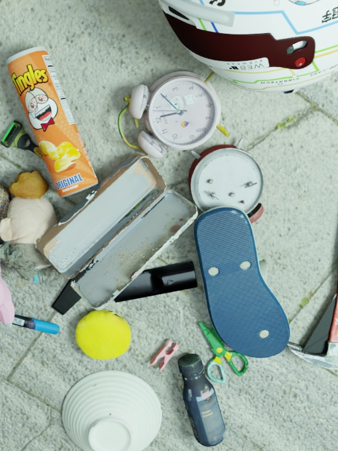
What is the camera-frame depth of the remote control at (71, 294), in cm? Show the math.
Opposite edges: (96, 260), (59, 313)
True size across the view ≈ 10.6 cm
Apparent size = sqrt((96 - 59)^2 + (313 - 260)^2) = 65 px
Focal length ≈ 570 px
Distance = focal length * true size / apparent size = 570 * 10.6 / 65 = 93.0 cm
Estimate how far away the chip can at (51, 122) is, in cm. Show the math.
Opposite edges: (24, 51), (79, 191)
True size across the view ≈ 22.2 cm
Apparent size = sqrt((79 - 24)^2 + (191 - 51)^2) = 150 px
Distance = focal length * true size / apparent size = 570 * 22.2 / 150 = 84.4 cm
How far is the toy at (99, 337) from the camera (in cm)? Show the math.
Opposite edges: (75, 334), (131, 334)
True size across the view ≈ 9.4 cm
Apparent size = 131 - 75 = 56 px
Distance = focal length * true size / apparent size = 570 * 9.4 / 56 = 95.7 cm
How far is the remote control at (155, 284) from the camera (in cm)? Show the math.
Opposite edges: (114, 298), (197, 282)
True size across the view ≈ 13.8 cm
Apparent size = sqrt((197 - 114)^2 + (298 - 282)^2) = 85 px
Distance = focal length * true size / apparent size = 570 * 13.8 / 85 = 92.5 cm
